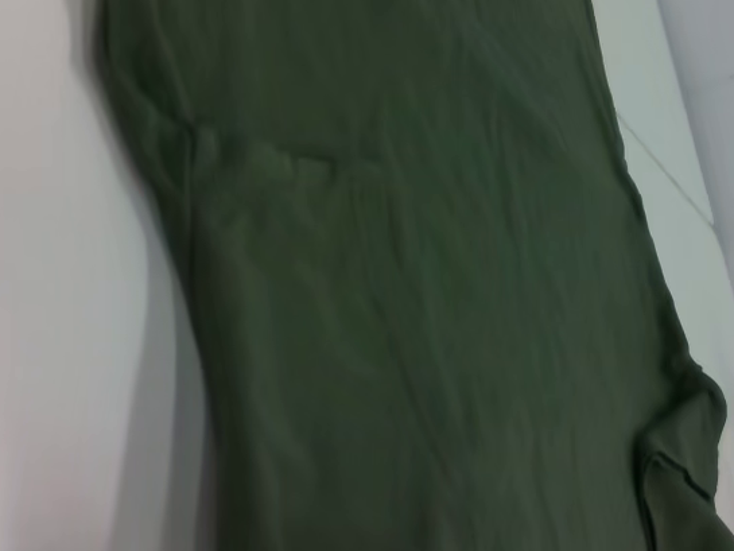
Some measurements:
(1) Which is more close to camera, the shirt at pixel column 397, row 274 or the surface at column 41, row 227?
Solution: The surface at column 41, row 227.
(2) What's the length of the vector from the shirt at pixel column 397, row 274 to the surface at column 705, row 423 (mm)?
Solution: 332 mm.
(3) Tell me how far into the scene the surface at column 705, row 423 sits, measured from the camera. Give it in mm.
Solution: 545 mm.
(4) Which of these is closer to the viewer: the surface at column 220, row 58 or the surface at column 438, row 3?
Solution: The surface at column 220, row 58.
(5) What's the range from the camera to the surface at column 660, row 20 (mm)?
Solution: 1077 mm.
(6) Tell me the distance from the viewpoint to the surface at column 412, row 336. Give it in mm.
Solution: 303 mm.
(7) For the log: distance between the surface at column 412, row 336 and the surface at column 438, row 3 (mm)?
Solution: 204 mm.
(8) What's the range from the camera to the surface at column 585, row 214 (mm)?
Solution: 533 mm.
